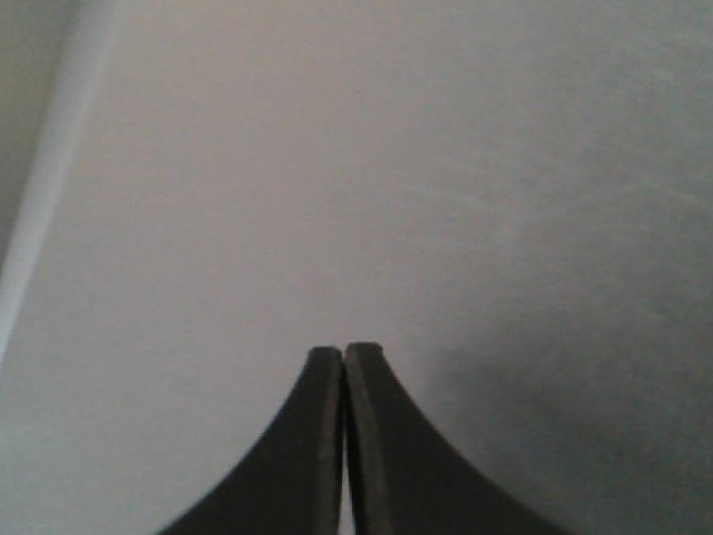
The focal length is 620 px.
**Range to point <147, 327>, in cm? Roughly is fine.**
~28 centimeters

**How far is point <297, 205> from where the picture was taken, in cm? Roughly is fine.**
~19 centimeters

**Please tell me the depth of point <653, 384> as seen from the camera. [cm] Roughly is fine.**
~11 centimeters

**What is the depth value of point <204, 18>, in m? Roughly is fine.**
~0.25 meters

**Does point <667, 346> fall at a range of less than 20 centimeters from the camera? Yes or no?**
Yes

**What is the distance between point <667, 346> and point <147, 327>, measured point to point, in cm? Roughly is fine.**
~23 centimeters

